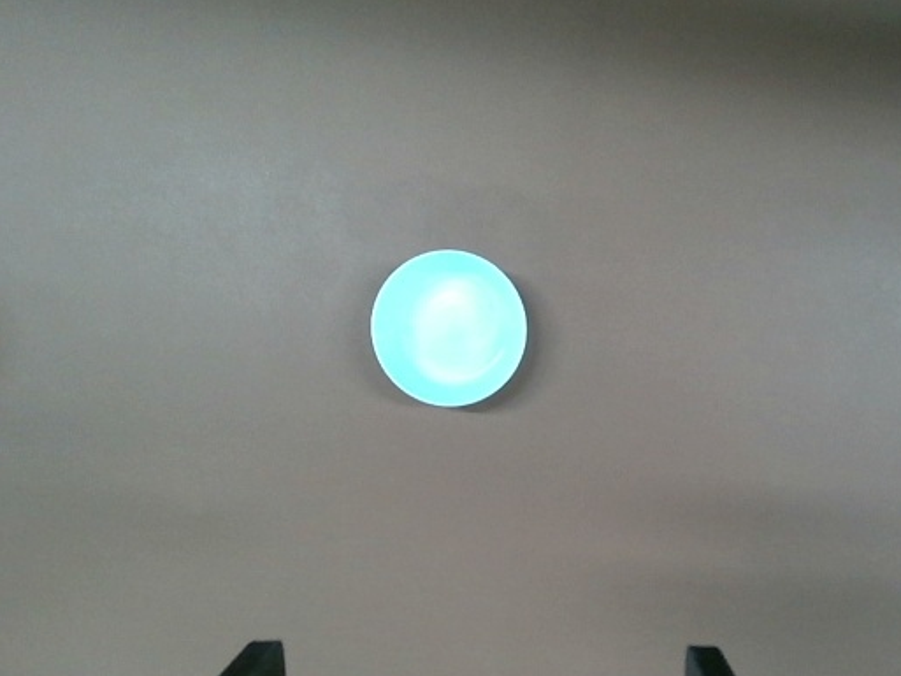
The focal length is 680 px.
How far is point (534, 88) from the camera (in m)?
0.547
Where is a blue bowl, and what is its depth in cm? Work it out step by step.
Pixel: (450, 330)
Edge pixels: (392, 272), (504, 384)
Size in pixels = sqrt((504 - 392)**2 + (384 - 272)**2) = 158 px
Real size ~ 12.5 cm
Distance from the camera = focal length * real size / size in pixels = 680 * 12.5 / 158 = 53.8 cm
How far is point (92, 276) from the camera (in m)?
0.565
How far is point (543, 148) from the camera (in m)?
0.552
